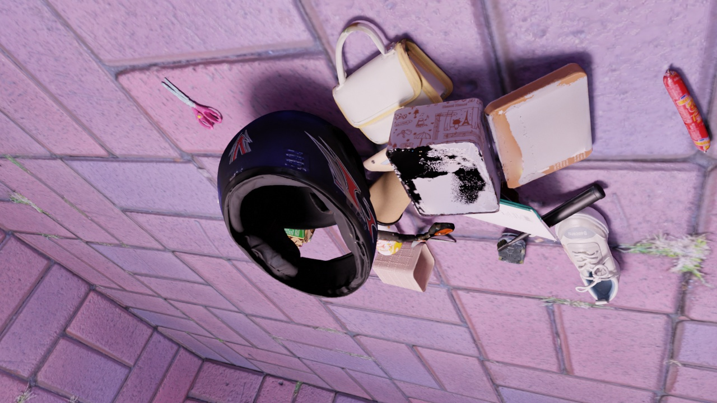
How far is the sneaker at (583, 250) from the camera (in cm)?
92.7
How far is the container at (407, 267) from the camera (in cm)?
119.3
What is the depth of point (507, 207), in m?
0.89
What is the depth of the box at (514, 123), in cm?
71.9
